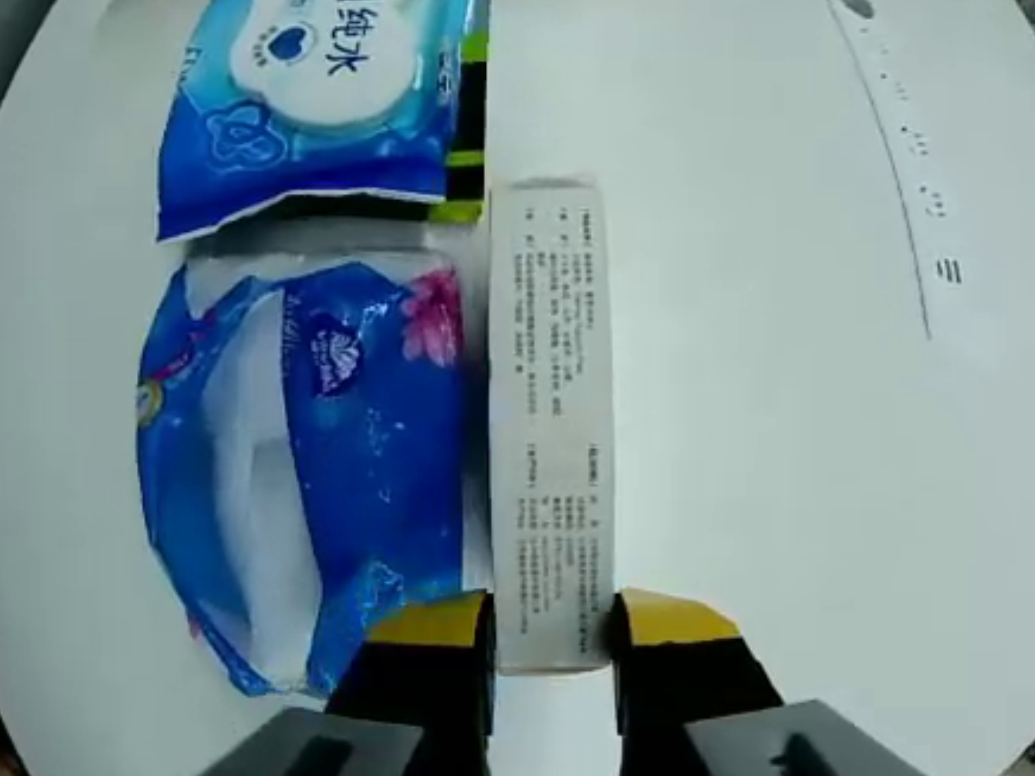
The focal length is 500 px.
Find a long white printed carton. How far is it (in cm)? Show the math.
Position in the image: (549, 409)
Endpoints: (490, 427), (613, 427)
Span in pixels = 613 − 490 = 123 px
Actual span ≈ 2.7 cm
Depth = focal length × actual span / span in pixels = 500 × 2.7 / 123 = 11.0 cm
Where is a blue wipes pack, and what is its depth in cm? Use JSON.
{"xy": [319, 41], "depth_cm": 13.3}
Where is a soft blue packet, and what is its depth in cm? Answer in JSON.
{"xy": [278, 456], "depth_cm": 10.4}
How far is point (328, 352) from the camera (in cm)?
11.1
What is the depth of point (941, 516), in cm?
20.3
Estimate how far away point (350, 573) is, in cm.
10.2
